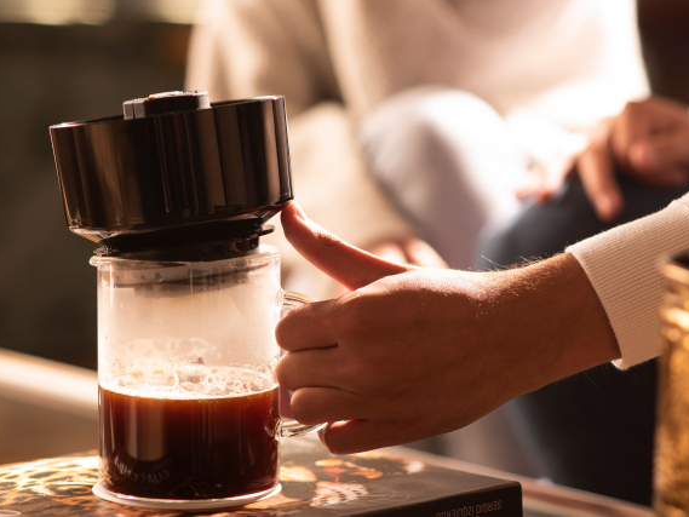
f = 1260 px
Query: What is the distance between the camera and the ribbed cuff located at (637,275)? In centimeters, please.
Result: ~60 cm
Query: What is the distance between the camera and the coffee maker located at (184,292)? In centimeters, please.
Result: ~60 cm
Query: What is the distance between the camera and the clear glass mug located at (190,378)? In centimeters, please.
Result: ~60 cm
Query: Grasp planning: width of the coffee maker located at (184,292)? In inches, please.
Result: ~4 in
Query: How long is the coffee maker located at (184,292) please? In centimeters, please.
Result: ~19 cm
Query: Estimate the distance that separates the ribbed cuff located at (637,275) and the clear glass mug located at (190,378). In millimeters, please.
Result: ~219 mm
